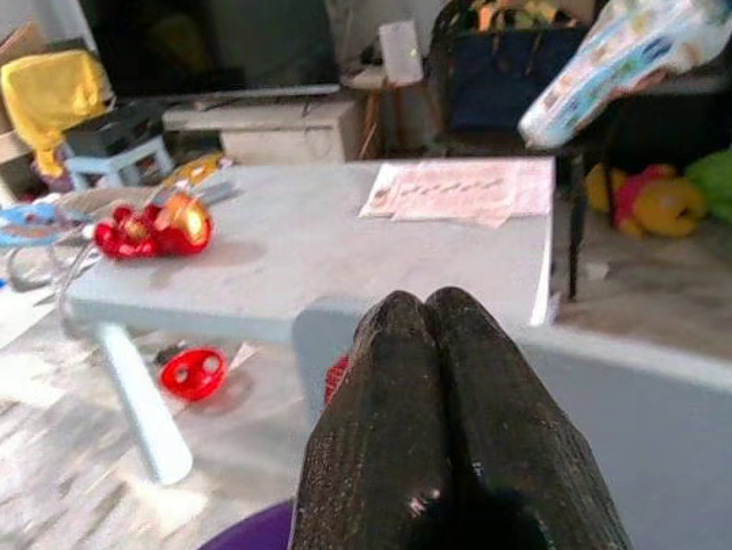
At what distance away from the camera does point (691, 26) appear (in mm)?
978

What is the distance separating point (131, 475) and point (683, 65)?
4.407ft

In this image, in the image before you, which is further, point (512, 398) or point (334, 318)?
point (334, 318)

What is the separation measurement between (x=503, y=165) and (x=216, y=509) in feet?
2.684

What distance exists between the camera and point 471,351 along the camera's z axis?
0.234 ft

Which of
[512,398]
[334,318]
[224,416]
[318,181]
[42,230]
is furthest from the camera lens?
[42,230]

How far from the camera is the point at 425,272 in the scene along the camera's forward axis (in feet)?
2.462

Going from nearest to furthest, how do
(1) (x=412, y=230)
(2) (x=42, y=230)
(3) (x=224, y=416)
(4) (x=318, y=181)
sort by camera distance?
(1) (x=412, y=230) < (4) (x=318, y=181) < (3) (x=224, y=416) < (2) (x=42, y=230)

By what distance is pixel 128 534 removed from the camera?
3.293ft

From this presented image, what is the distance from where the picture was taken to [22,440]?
1.235 metres

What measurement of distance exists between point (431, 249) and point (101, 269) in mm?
530

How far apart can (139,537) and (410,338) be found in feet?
3.650

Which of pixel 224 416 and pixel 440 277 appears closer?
pixel 440 277

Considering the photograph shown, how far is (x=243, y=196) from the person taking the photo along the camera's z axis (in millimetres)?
1036

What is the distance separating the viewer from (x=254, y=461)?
1.092 metres

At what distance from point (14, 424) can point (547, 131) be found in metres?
1.377

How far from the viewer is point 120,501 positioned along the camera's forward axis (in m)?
1.064

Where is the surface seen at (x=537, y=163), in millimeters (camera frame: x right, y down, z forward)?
(302, -196, 962)

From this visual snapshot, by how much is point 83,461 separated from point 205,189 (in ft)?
2.074

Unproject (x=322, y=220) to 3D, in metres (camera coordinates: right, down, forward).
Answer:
(-0.071, -0.089, 0.909)

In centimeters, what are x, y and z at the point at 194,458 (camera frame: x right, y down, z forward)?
(-34.8, 37.3, 112.1)

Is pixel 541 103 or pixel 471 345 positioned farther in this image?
pixel 541 103

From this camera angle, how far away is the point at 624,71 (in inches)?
41.32
